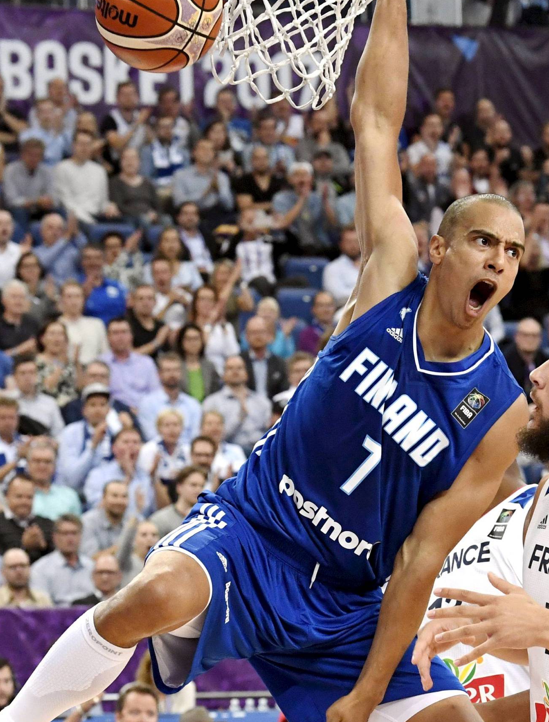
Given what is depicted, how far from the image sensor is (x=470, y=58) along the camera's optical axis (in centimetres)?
1652

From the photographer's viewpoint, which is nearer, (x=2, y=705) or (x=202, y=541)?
(x=202, y=541)

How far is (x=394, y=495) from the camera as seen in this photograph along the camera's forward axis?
442 cm

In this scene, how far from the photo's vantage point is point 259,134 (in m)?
14.6

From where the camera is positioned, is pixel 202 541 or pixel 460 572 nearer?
pixel 202 541

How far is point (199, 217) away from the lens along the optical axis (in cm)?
1366

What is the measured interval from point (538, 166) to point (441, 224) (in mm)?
11846

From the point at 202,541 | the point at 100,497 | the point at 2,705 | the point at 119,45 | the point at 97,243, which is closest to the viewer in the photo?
the point at 202,541

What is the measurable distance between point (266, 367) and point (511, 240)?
299 inches

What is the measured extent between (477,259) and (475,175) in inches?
444

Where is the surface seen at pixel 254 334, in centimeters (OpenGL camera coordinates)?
(-16, 22, -1201)

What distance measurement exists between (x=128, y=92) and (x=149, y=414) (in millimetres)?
4213

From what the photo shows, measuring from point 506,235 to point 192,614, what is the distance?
57.5 inches

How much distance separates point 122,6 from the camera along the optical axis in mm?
5161

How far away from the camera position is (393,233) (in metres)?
4.58

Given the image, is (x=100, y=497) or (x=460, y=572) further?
(x=100, y=497)

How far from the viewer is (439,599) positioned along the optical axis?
5206 mm

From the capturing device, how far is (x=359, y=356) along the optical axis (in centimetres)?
442

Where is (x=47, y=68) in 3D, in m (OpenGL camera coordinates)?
(-2.22, 2.84, -14.33)

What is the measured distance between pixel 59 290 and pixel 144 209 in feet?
5.40

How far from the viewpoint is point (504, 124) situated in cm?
1596

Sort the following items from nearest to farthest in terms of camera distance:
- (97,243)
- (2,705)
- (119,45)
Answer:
(119,45) < (2,705) < (97,243)

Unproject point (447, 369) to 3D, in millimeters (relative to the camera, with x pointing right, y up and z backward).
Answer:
(529, -25, -4422)
